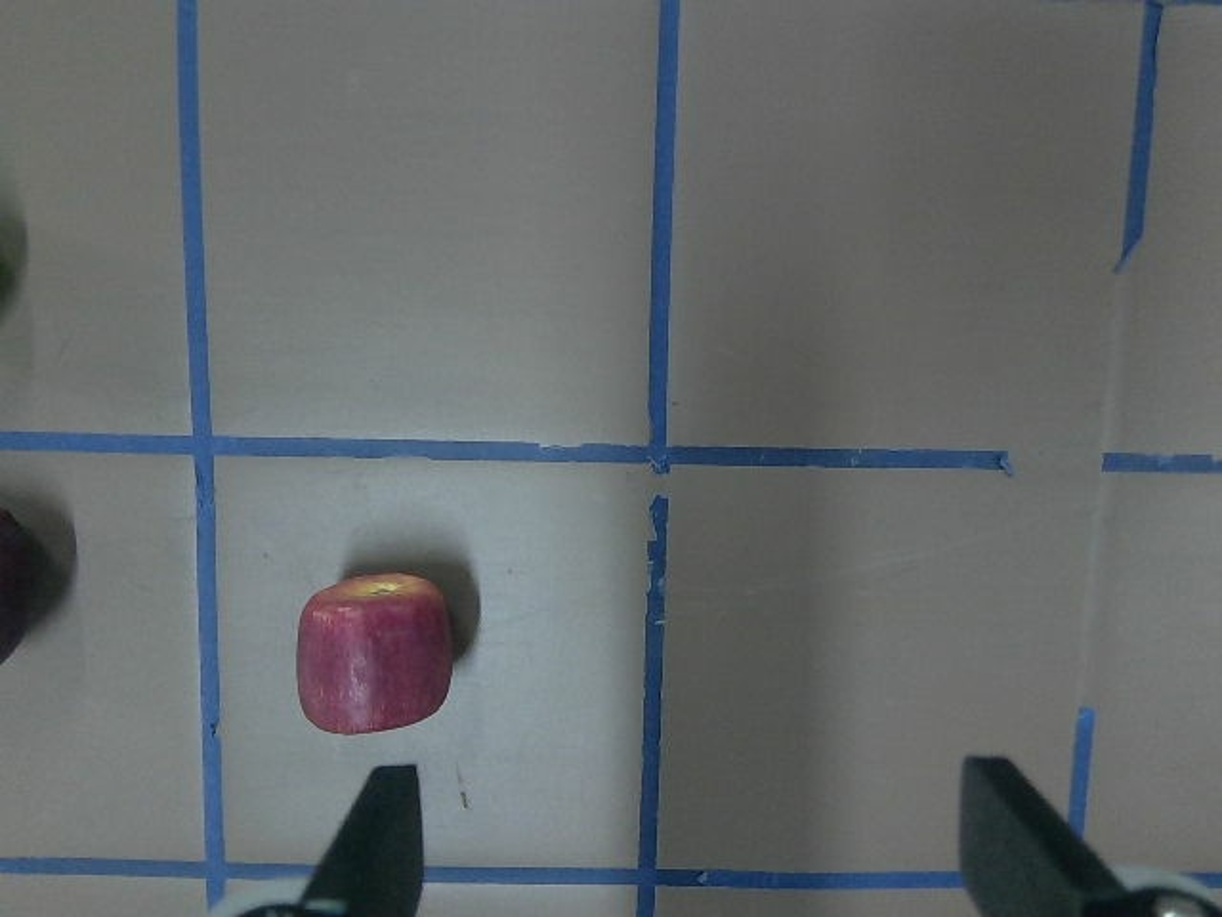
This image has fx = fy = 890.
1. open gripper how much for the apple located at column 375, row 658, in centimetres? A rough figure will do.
7 centimetres wide.
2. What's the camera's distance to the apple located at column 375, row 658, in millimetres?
It's about 411 millimetres away.
